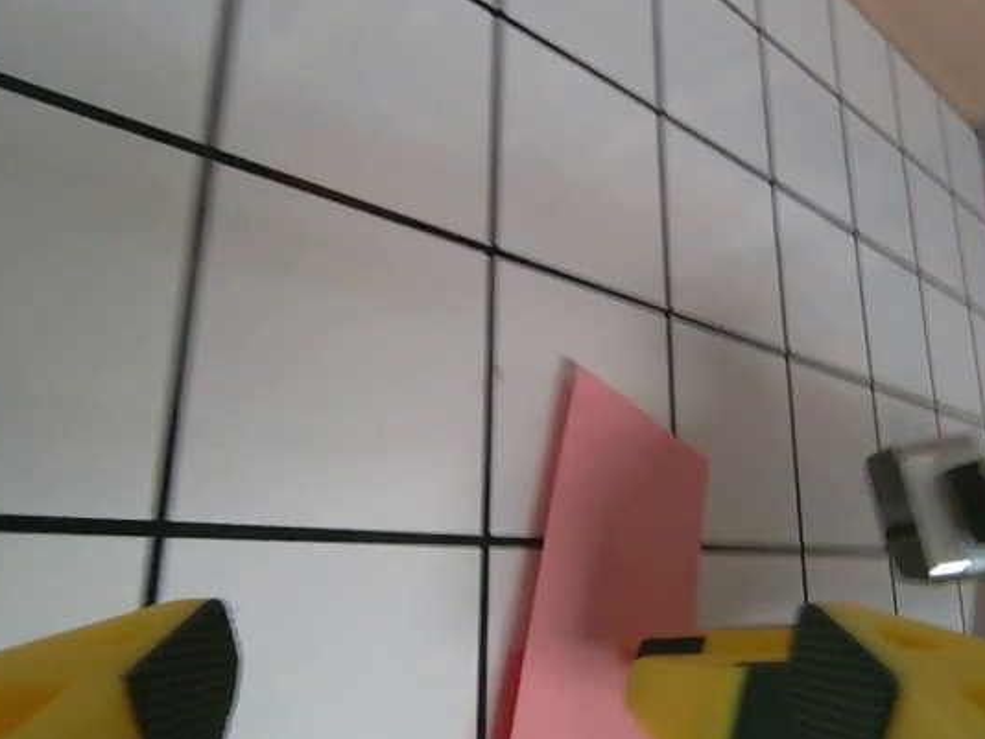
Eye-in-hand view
the pink paper seen at (622, 548) offset from the gripper tips along pointing direction	0.148 metres.
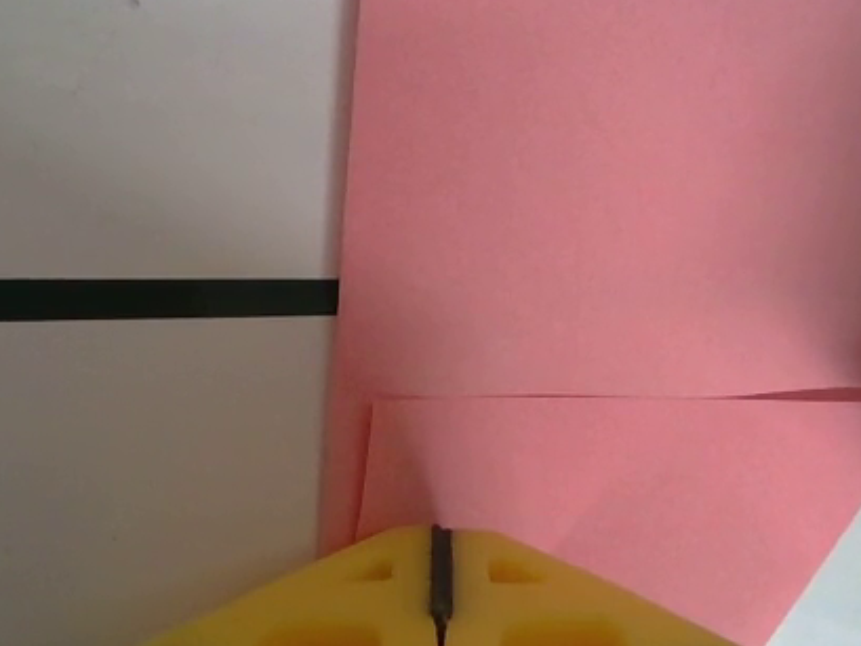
the pink paper seen at (708, 506) offset from the gripper tips along pointing direction	0.018 metres.
